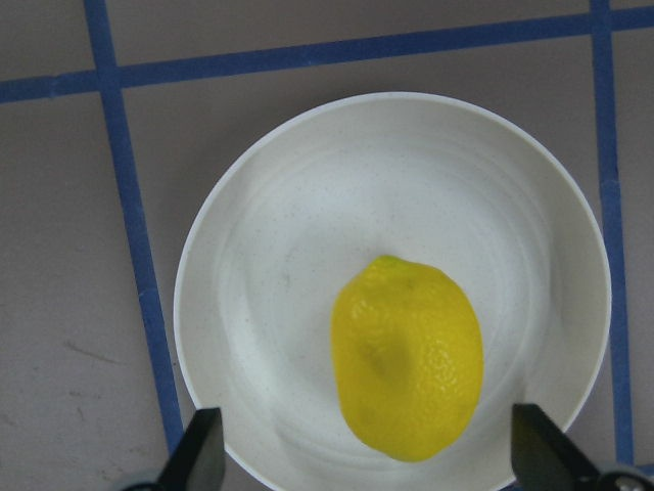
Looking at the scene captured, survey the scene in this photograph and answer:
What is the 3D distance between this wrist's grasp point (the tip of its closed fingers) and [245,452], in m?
0.091

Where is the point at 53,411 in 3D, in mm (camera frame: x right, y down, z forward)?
(-141, 85, 242)

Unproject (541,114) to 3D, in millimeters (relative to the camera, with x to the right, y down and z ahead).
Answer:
(102, -64, 230)

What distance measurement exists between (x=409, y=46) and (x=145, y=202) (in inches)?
5.72

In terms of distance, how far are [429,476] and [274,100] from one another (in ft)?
0.658

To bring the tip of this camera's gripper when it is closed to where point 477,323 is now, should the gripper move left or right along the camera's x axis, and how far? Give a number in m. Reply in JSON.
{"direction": "right", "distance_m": 0.048}

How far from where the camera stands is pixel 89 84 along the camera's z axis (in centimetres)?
22.0

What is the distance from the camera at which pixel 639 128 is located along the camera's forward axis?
23.2 cm

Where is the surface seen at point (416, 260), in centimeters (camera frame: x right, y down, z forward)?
(4.3, 0.7, 23.4)

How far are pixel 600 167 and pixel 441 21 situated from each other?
0.105m

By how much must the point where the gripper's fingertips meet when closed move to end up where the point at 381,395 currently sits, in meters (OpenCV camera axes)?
(0.008, -0.001, 0.019)

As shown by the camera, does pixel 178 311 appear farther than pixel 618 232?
No

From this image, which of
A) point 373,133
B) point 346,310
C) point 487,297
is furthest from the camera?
point 487,297

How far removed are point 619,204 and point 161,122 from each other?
22.8 centimetres

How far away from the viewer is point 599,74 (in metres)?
0.228

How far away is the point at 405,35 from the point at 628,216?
0.143m

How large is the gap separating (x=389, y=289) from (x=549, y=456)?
80 mm

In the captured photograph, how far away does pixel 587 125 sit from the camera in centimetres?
23.1

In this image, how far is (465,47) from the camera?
22.4 cm

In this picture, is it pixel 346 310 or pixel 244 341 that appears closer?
pixel 346 310

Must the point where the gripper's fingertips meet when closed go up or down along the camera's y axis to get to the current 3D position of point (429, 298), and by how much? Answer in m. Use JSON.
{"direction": "up", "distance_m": 0.038}

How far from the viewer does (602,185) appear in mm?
236

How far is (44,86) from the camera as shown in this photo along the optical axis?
0.721 feet

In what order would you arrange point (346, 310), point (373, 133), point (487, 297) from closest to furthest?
point (346, 310) → point (373, 133) → point (487, 297)

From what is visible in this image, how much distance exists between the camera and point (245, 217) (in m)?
0.222

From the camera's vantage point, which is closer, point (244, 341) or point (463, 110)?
point (463, 110)

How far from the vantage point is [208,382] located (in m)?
0.222
